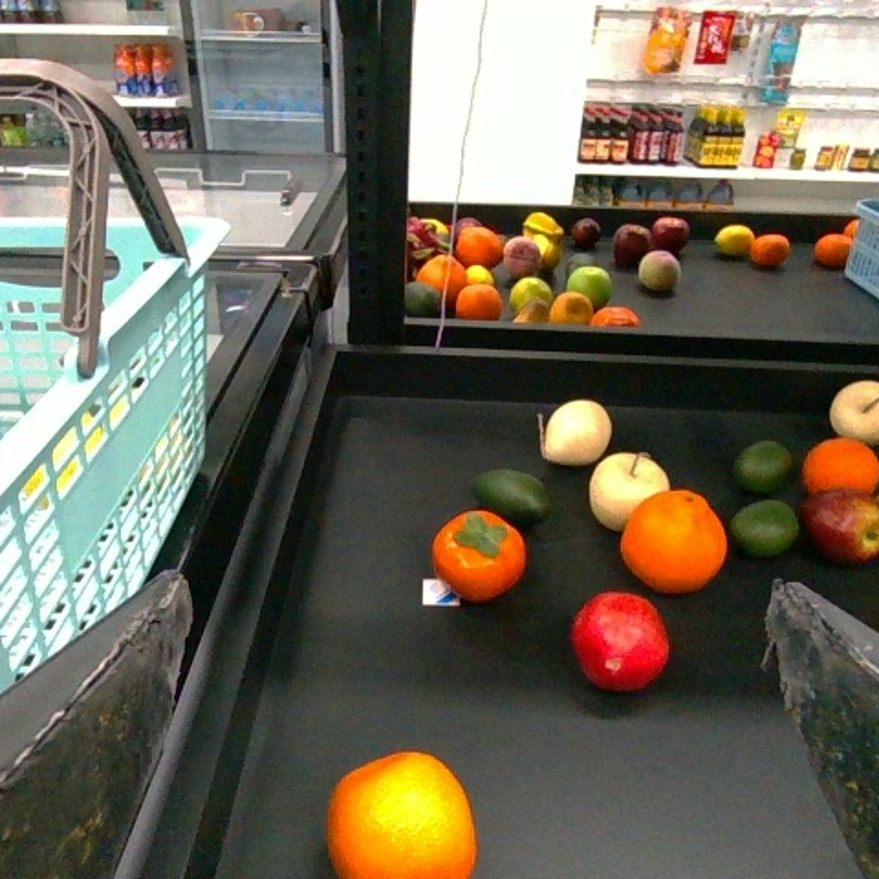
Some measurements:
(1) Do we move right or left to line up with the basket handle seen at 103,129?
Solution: Left
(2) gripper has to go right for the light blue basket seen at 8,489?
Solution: No
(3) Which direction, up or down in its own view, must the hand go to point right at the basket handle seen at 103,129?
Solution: Up
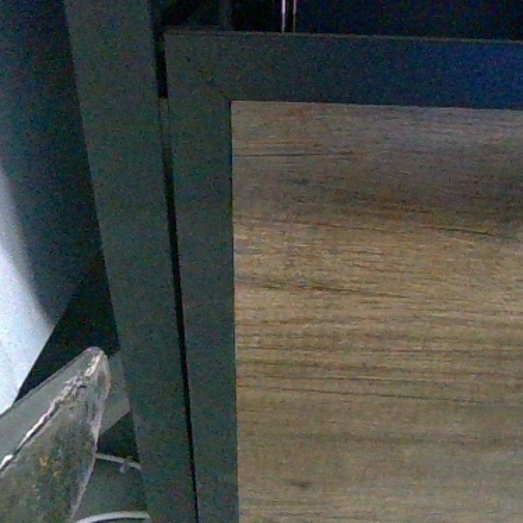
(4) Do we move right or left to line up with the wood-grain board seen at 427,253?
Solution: Right
